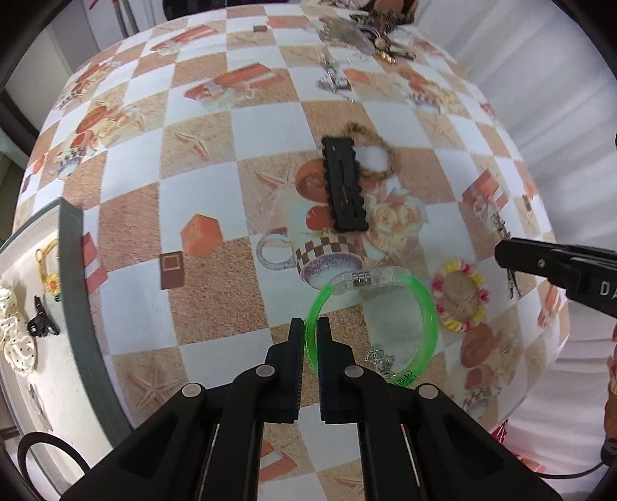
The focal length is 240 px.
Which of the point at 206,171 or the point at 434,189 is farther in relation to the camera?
the point at 434,189

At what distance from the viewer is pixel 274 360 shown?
8.0 centimetres

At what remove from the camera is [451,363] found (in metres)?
0.17

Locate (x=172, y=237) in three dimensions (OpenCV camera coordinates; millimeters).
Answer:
(-100, -19, 150)

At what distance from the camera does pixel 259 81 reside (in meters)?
0.19

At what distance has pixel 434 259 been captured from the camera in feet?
0.60

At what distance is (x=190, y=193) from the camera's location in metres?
0.16

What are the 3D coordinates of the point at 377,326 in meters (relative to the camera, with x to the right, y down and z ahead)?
(0.048, 0.046, 0.165)

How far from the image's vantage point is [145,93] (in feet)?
0.54

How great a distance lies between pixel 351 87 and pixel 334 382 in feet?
0.90

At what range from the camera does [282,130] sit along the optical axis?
0.594 feet

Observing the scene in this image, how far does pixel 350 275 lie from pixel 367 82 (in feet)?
0.77

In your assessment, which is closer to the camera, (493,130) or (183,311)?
(183,311)

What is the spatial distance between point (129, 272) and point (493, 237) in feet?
1.13

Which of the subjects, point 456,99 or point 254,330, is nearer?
point 254,330

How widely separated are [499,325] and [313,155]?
0.825ft

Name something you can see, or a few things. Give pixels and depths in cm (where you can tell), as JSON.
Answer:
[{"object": "black hair clip", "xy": [344, 185], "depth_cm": 17.3}, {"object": "grey-rimmed tray", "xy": [71, 269]}, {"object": "translucent green bangle", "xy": [428, 320]}, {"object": "braided bracelet", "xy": [380, 158]}]

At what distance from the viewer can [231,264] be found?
0.15 m
